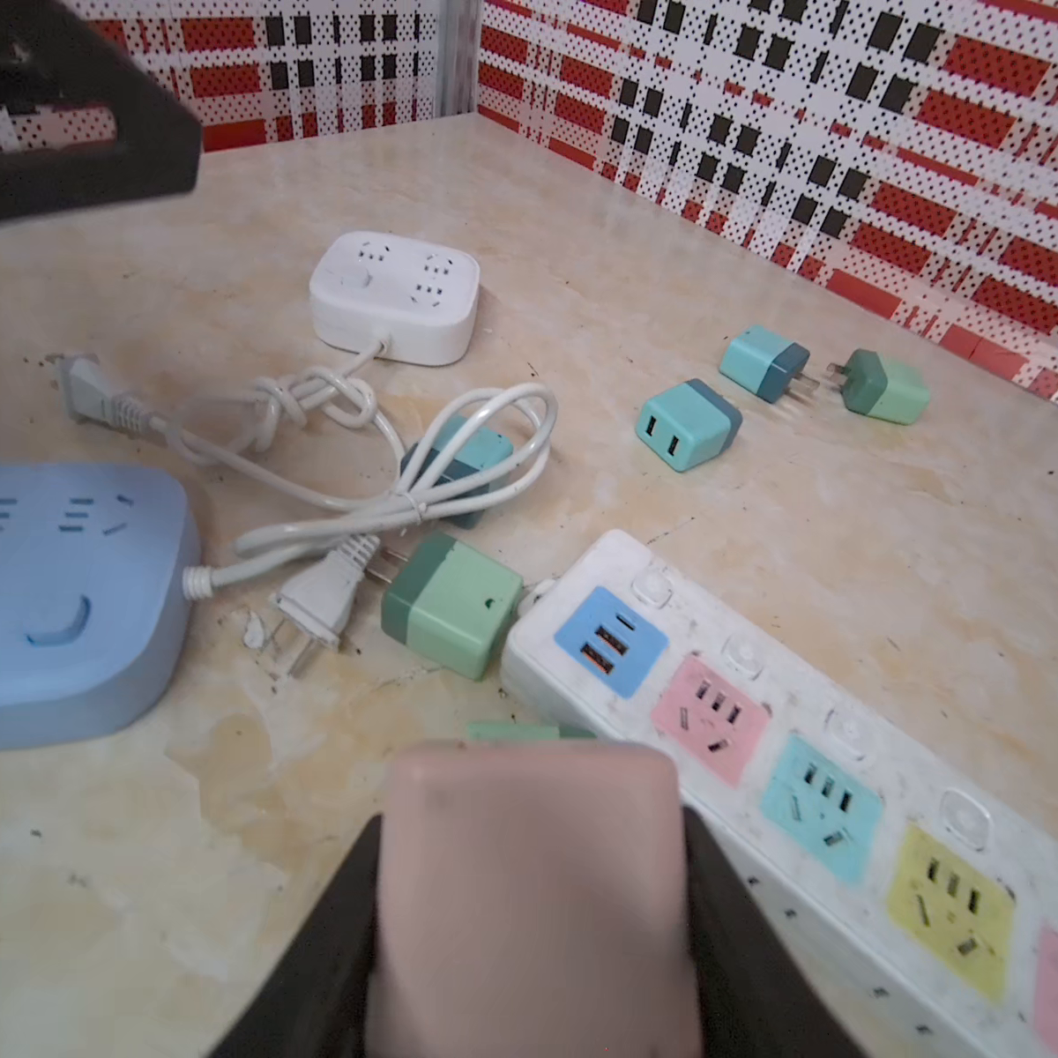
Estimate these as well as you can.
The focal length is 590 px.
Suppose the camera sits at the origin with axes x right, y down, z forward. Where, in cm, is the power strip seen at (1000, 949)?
(14.1, 12.0, 17.4)
